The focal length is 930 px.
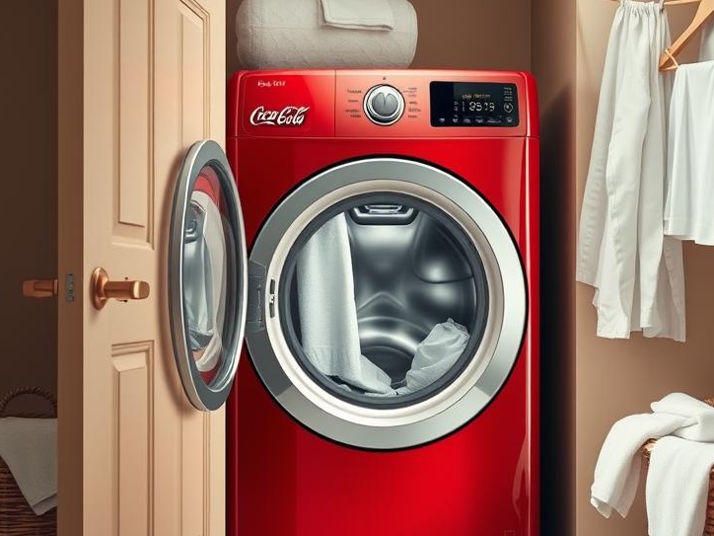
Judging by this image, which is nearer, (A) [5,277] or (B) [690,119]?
(B) [690,119]

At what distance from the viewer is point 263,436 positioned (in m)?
2.21

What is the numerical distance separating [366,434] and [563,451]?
0.55m

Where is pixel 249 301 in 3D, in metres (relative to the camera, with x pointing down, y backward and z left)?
(0.08, -2.20, 0.25)

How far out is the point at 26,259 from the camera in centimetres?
274

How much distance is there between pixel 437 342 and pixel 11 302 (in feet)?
4.22

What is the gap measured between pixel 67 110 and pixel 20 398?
1.55 m

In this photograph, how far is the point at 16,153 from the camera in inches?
108

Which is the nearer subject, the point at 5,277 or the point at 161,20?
the point at 161,20

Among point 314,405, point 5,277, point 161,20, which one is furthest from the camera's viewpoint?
point 5,277

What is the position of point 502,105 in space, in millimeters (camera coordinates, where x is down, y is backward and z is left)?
(-393, -2238, -351)

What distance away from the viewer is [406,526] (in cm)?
218

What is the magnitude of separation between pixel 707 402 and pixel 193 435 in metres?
1.14

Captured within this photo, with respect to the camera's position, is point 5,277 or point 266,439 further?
point 5,277

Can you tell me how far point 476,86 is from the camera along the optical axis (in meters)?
2.24

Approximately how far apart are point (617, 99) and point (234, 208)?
905 mm

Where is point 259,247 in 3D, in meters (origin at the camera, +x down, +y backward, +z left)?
(-0.05, -2.21, 0.23)

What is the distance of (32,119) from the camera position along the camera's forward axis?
2741mm

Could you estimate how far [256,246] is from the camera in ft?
7.25

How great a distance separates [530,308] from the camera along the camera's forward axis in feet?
7.21

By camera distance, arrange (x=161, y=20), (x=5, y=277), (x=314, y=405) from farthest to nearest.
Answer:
(x=5, y=277) > (x=314, y=405) > (x=161, y=20)

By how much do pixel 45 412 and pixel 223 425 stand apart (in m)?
0.94

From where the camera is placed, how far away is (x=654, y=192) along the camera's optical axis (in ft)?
6.76
